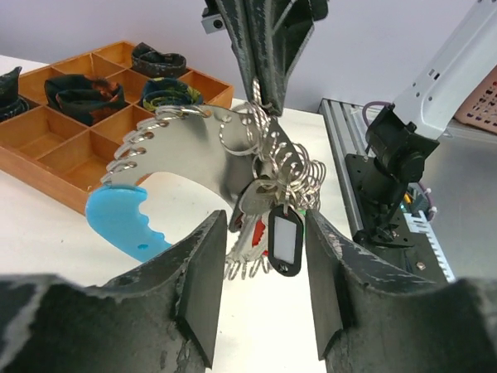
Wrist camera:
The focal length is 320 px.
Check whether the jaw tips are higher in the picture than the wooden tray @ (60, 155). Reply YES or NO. NO.
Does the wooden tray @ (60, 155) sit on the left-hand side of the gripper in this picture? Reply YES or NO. YES.
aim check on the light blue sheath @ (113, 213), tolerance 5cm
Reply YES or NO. NO.
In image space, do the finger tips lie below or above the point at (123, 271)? Above.
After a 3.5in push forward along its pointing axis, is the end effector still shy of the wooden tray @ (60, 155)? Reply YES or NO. YES.
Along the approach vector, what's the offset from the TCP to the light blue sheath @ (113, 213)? 0.013m.
